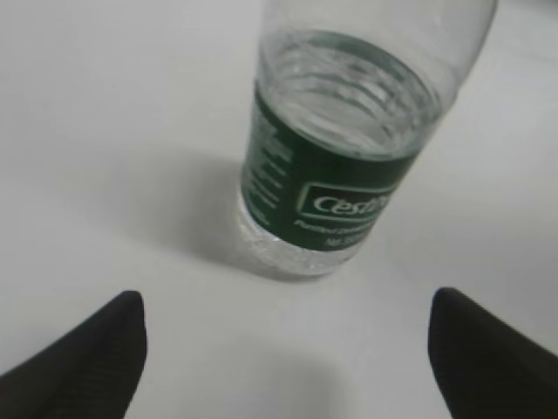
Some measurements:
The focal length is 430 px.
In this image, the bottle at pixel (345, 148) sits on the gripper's right.
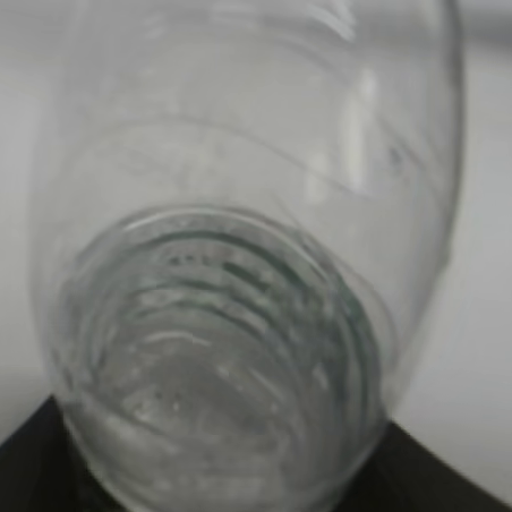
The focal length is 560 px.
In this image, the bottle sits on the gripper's right.
